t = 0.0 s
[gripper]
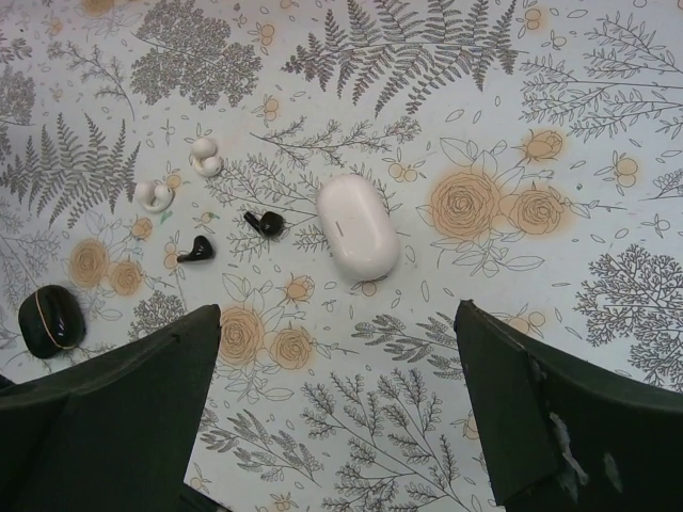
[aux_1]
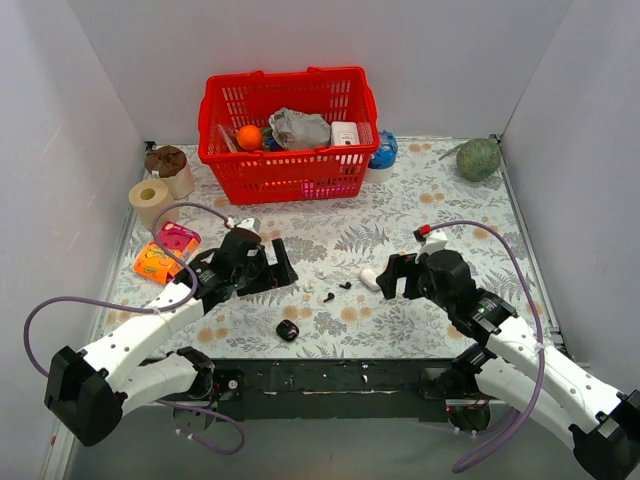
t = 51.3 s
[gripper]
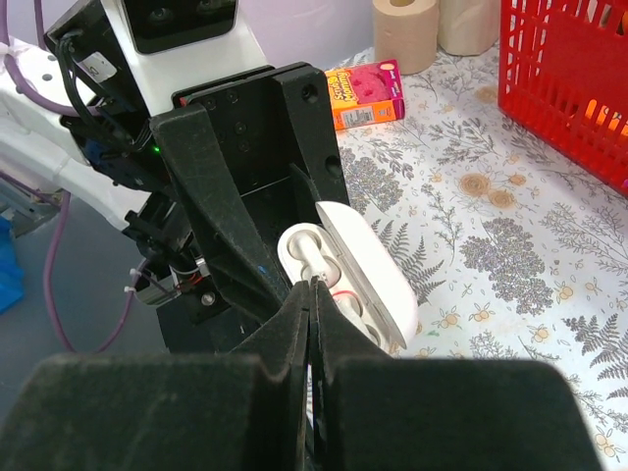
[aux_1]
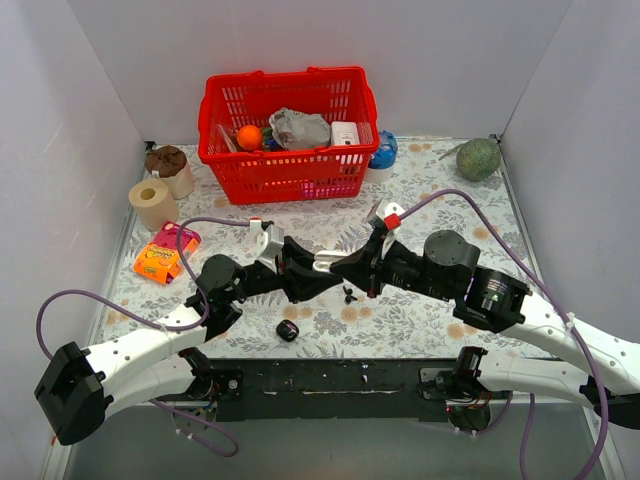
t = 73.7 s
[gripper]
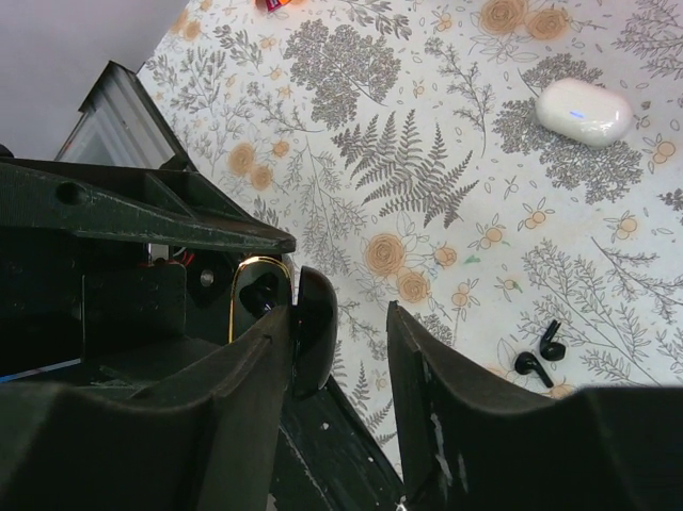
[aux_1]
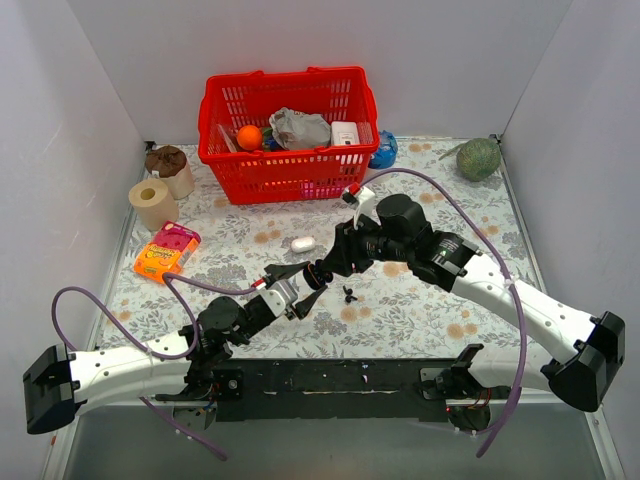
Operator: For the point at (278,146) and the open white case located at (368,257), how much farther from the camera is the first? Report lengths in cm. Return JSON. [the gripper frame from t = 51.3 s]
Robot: {"answer_cm": 4.4}
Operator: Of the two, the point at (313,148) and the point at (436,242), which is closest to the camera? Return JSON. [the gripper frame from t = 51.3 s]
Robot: {"answer": "point at (313,148)"}
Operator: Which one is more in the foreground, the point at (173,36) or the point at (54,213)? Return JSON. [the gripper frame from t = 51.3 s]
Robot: {"answer": "point at (173,36)"}
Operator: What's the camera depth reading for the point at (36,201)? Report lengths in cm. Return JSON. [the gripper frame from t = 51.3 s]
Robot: {"answer_cm": 69.4}
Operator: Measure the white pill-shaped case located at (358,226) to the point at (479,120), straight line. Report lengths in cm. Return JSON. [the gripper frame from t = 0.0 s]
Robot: {"answer_cm": 10.0}
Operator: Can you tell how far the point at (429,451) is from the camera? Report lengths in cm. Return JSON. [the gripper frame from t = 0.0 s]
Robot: {"answer_cm": 24.2}
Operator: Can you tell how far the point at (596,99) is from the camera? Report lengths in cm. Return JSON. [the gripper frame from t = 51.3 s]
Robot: {"answer_cm": 42.1}
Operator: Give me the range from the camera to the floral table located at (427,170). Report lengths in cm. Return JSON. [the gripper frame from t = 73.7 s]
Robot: {"answer_cm": 38.1}
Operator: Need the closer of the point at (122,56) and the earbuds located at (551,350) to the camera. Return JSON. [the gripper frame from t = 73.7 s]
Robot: {"answer": "earbuds located at (551,350)"}
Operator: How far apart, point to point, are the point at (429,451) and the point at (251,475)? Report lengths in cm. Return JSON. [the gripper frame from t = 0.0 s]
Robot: {"answer_cm": 11.8}
